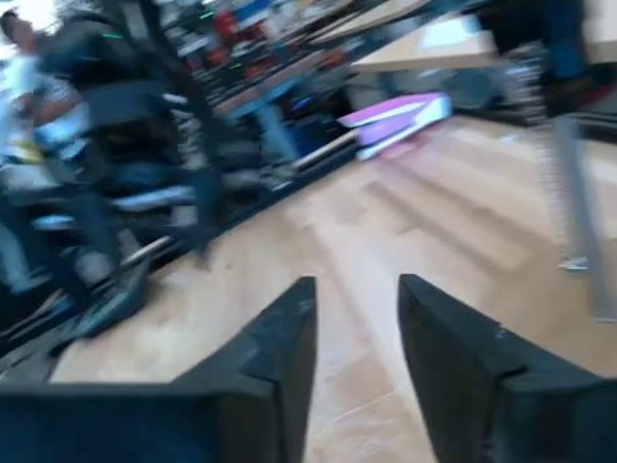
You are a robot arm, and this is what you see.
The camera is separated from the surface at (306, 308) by 8.3 cm.
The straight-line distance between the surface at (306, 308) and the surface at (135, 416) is 5.1 cm.
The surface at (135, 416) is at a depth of 3.4 cm.
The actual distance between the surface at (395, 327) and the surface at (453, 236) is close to 12.7 cm.
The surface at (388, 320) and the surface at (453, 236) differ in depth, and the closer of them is the surface at (388, 320).
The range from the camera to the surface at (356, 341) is 34.8 cm.
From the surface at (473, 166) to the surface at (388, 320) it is 27.1 cm.
